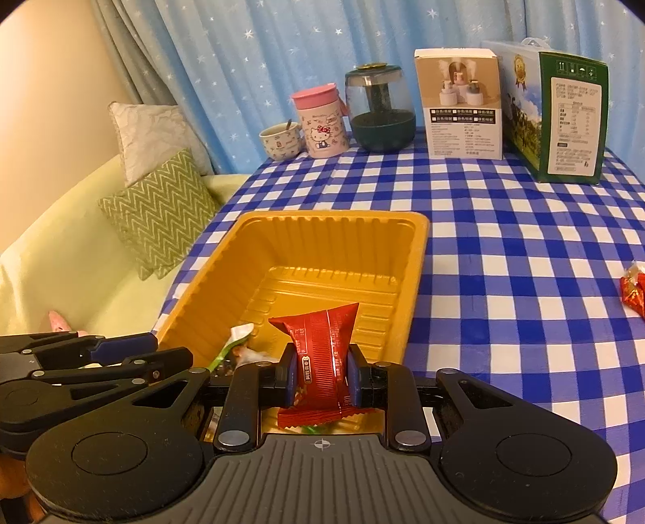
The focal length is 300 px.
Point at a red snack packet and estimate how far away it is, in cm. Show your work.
Position in the image: (323, 343)
Edge pixels: (311, 312), (325, 423)
Apparent size = sqrt((325 - 311)^2 + (423 - 312)^2) = 112 px
True size ≈ 5.4 cm
Depth = focal length * true size / apparent size = 300 * 5.4 / 112 = 14.5 cm
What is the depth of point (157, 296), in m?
0.97
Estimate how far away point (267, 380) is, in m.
0.09
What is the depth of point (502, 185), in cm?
37.0
